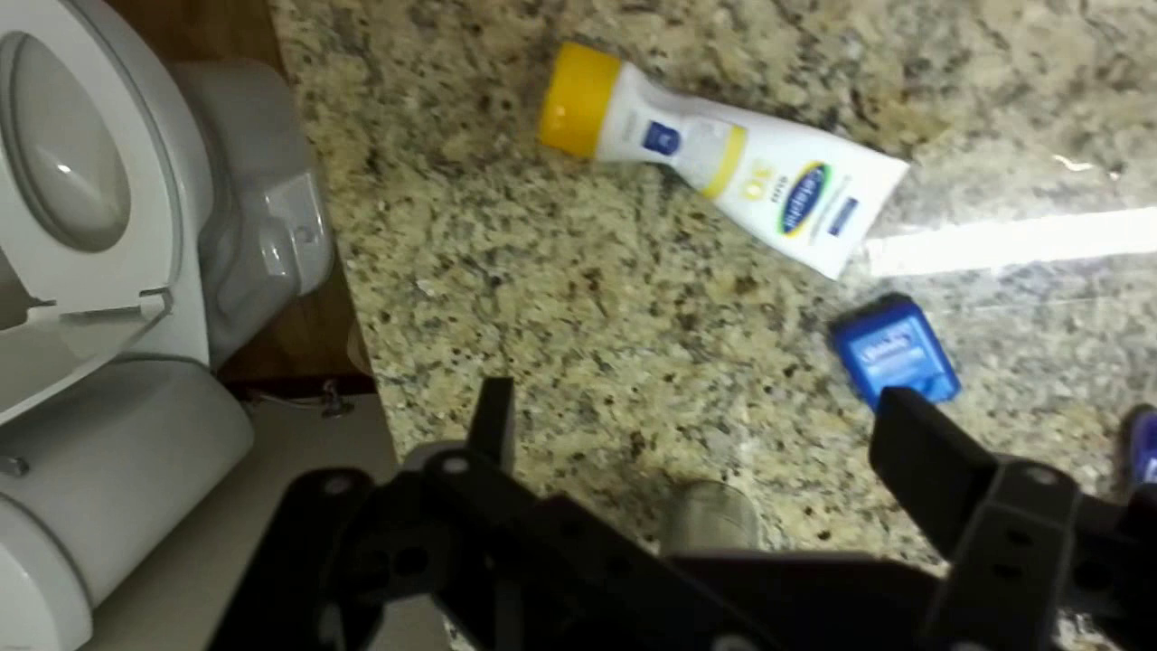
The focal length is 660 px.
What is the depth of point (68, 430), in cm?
79.2
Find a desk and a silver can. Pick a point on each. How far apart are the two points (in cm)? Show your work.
Desk: at (578, 334), depth ≈ 36.9 cm
Silver can: at (710, 519), depth ≈ 34.8 cm
Offset in the image plane ≈ 11.9 cm
Depth offset = 36.9 − 34.8 = 2.1 cm
Straight-line distance = √(offset in the image plane² + depth offset²) = √(11.9² + 2.1²) = 12.1 cm
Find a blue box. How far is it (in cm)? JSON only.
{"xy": [895, 353], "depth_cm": 31.4}
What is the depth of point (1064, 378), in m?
0.315
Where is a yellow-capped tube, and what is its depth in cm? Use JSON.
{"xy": [733, 154], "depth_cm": 28.5}
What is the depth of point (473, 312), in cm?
38.1
